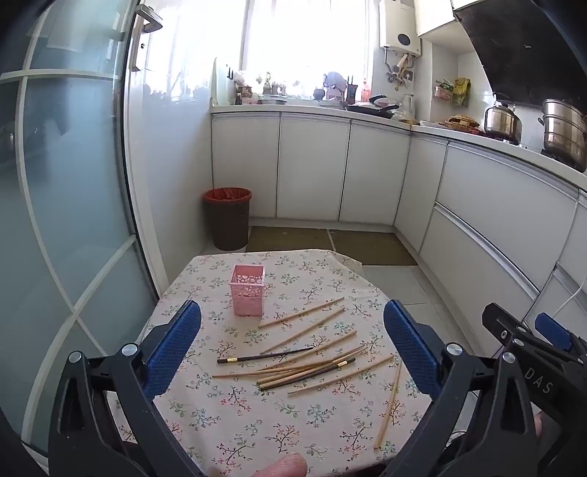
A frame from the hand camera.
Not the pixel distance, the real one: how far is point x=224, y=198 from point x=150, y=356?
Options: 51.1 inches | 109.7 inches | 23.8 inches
51.1 inches

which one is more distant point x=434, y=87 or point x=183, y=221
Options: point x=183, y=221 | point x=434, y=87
point x=434, y=87

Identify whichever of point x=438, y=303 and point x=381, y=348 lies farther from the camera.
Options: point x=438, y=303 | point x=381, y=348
point x=438, y=303

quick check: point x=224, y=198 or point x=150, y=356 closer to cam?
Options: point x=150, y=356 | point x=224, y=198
point x=150, y=356

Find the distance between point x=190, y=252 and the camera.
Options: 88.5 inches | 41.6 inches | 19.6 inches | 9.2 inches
41.6 inches

